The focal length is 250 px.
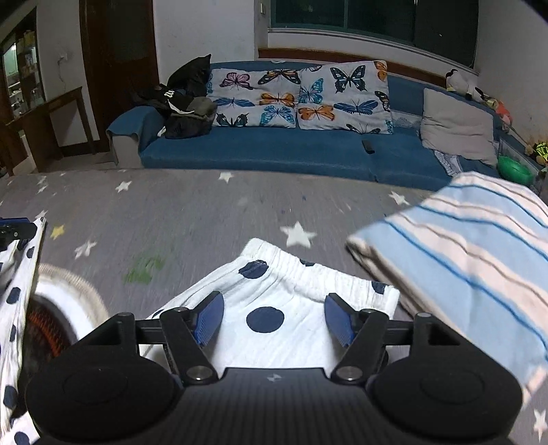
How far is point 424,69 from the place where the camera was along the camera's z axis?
1.580 meters

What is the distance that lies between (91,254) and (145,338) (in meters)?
0.171

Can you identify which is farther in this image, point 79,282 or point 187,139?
point 187,139

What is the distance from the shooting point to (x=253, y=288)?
0.164m

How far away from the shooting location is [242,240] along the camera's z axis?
0.685 feet

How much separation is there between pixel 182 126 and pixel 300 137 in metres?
0.624

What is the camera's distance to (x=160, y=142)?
117.9cm

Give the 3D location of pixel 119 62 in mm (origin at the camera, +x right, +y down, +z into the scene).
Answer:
(-1360, -1535, 1539)

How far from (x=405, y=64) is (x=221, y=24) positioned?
152.7 cm

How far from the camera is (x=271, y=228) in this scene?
21.9cm

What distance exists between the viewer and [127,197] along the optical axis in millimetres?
261

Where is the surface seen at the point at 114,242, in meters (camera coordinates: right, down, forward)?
(-0.150, 0.006, 0.206)

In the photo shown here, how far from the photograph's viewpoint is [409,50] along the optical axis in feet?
5.027

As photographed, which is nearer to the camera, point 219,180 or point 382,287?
point 382,287

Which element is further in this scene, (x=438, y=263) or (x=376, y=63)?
(x=376, y=63)

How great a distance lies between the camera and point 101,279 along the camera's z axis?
17.4cm

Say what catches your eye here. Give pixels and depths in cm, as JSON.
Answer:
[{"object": "polka-dot garment", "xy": [270, 308], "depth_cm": 15.5}]

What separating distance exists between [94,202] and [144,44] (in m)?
2.103
